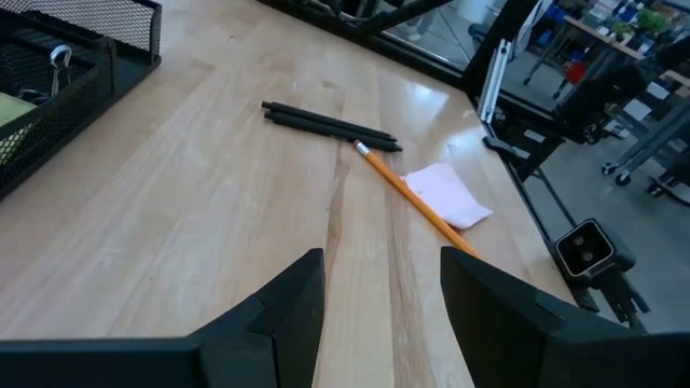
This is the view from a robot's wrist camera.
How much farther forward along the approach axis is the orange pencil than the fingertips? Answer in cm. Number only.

22.7

